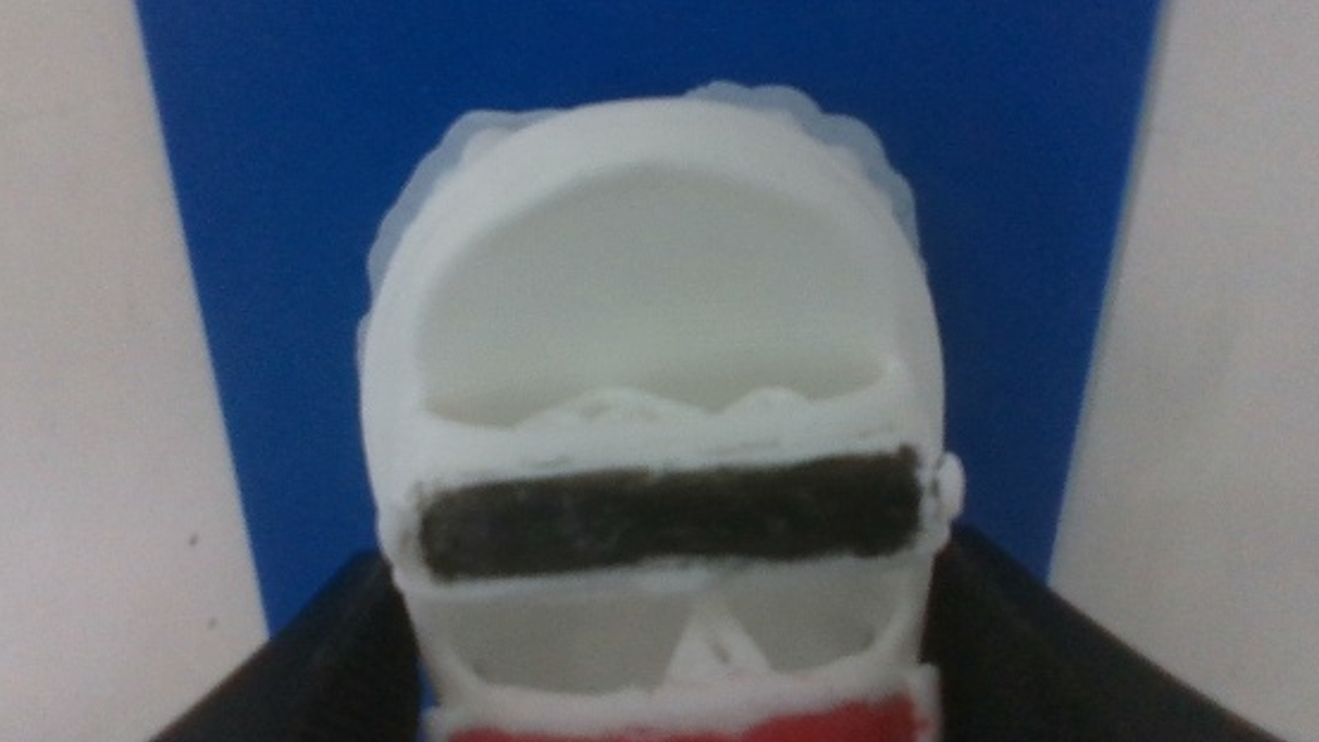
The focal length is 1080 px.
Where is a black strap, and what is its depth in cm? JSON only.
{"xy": [666, 514], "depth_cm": 9.1}
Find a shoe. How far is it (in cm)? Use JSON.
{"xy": [654, 421], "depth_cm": 9.4}
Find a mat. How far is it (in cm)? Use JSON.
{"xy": [261, 206], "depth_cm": 11.5}
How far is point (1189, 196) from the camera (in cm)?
11.0
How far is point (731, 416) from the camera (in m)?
0.095
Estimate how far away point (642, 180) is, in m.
0.096
